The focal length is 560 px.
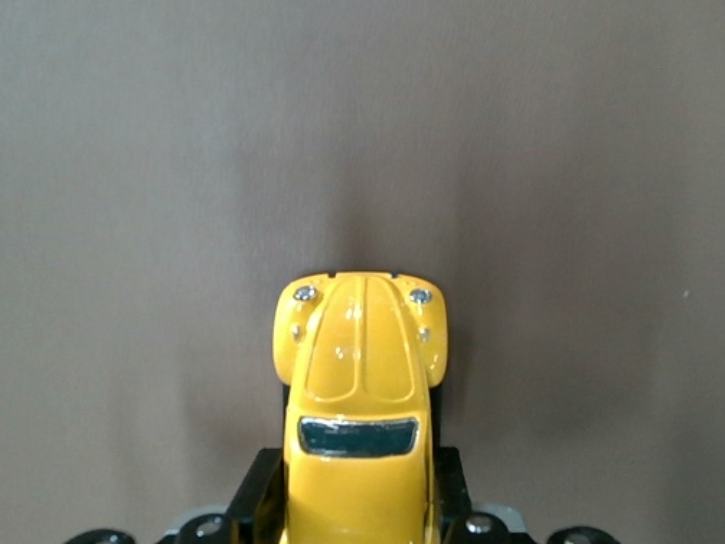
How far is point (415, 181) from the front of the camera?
0.532ft

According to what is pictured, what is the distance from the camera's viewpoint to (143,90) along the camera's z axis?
0.161 m

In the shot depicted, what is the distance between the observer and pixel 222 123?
162 mm

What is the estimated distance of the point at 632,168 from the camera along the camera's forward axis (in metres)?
0.160

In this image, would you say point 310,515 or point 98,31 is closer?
point 310,515

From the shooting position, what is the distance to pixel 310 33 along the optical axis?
15.8 centimetres

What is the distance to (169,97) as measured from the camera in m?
0.161

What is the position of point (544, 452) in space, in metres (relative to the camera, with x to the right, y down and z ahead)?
(0.056, 0.056, 0.170)

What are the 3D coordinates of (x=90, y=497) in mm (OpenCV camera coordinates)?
(-83, 69, 175)

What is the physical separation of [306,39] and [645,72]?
0.323 feet

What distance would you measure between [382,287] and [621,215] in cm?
7.6

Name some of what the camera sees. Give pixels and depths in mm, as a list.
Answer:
- car (358, 419): 139 mm

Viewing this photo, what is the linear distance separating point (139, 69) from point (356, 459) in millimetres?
123

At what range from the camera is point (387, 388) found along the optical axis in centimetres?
14.0

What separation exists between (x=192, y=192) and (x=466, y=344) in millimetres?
92

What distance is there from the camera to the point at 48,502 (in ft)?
0.576

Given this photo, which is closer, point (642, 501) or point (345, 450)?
point (345, 450)
